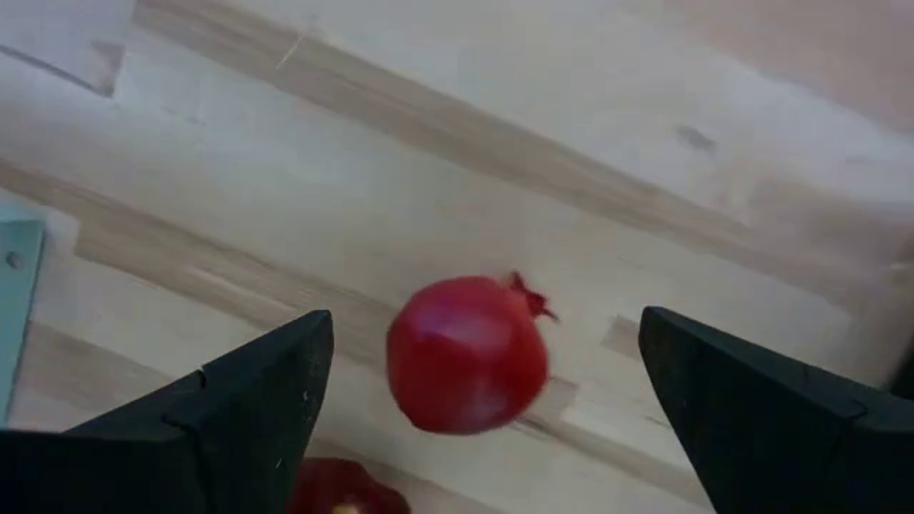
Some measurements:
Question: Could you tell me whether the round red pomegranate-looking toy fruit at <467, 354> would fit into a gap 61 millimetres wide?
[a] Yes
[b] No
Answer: a

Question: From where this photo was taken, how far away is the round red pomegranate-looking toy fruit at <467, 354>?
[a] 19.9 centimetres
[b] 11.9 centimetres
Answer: b

